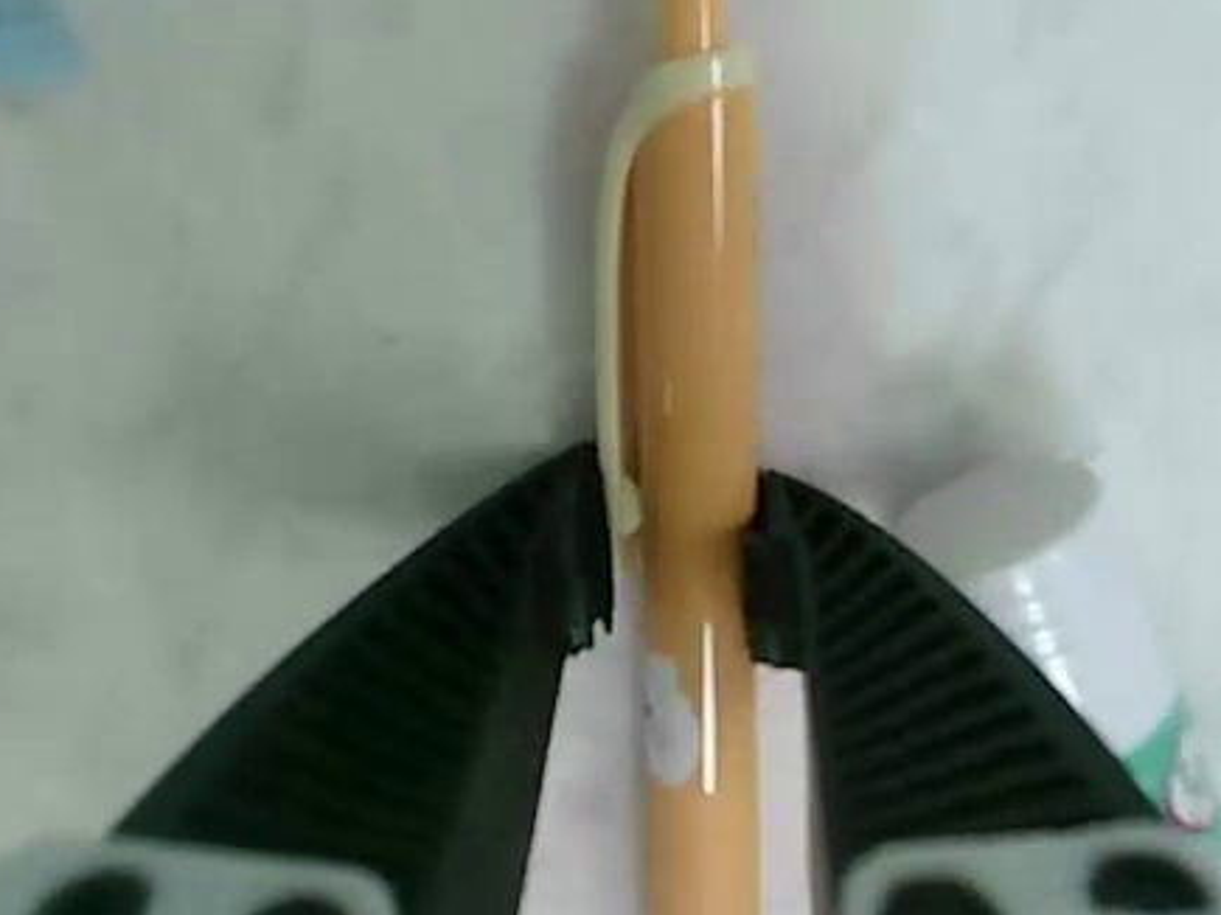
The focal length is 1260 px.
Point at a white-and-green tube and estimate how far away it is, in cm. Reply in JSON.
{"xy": [1079, 660], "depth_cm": 12.4}
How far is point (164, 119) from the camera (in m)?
0.115
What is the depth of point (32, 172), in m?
0.115
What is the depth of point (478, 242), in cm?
12.1
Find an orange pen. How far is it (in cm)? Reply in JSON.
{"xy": [689, 282], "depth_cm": 12.1}
